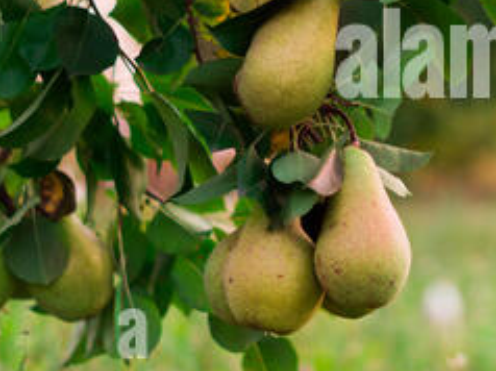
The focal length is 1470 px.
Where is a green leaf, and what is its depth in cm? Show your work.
Location: (174, 134)
Opposite edges: (159, 94), (182, 186)
Apparent size = √((182 − 159)² + (186 − 94)²) = 95 px
Physical size ≈ 6.4 cm
Distance = focal length × physical size / apparent size = 1470 × 6.4 / 95 = 99.0 cm
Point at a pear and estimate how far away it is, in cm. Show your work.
Location: (361, 242)
Opposite edges: (361, 315), (363, 151)
Apparent size = √((363 − 361)² + (315 − 151)²) = 164 px
Physical size ≈ 9.7 cm
Distance = focal length × physical size / apparent size = 1470 × 9.7 / 164 = 86.9 cm
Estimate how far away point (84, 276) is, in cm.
112.6
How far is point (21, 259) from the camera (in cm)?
108.0
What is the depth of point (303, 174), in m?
0.879
